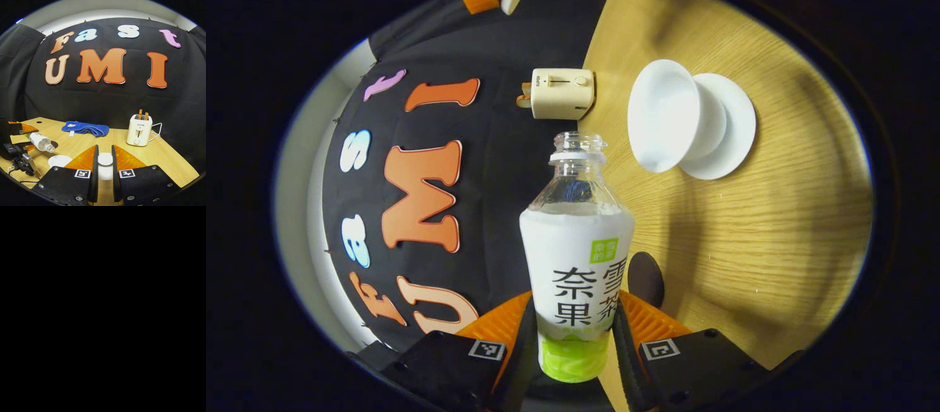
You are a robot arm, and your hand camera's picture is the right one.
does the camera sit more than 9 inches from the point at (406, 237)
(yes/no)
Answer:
Yes.
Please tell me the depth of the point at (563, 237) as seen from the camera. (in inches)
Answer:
3.1
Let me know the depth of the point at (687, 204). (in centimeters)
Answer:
15.2
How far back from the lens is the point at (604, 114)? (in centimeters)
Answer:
37.1
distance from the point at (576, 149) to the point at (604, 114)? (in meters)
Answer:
0.342
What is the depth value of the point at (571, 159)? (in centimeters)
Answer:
9.0
